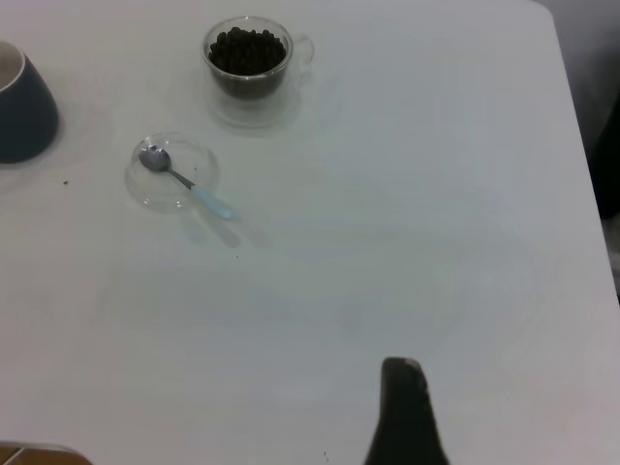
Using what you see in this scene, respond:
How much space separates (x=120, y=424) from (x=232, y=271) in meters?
0.15

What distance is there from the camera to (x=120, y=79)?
63.9 centimetres

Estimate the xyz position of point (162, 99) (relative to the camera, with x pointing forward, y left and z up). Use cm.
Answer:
(62.6, 15.1, 14.7)

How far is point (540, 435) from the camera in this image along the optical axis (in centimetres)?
45.5

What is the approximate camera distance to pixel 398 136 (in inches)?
23.96

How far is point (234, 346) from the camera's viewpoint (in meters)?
0.48

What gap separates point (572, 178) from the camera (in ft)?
1.92

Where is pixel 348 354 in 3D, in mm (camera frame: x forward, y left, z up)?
(484, -36, -96)

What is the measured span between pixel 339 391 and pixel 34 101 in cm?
37.4

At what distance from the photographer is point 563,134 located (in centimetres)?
61.5

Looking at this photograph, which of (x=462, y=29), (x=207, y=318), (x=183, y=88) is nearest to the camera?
(x=207, y=318)

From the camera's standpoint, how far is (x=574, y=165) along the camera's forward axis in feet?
1.95

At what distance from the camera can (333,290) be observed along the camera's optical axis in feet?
1.69

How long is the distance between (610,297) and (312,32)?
1.390 ft

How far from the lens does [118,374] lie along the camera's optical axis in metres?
0.47

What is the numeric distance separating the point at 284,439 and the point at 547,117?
42.9 centimetres

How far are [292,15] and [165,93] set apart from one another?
0.19 meters

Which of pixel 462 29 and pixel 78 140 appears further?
pixel 462 29

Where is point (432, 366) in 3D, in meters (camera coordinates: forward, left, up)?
(0.481, -0.104, -0.105)

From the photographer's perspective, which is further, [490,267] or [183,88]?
[183,88]

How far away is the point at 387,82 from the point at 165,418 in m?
0.41

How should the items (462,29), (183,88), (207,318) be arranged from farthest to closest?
1. (462,29)
2. (183,88)
3. (207,318)

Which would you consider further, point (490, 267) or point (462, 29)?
point (462, 29)
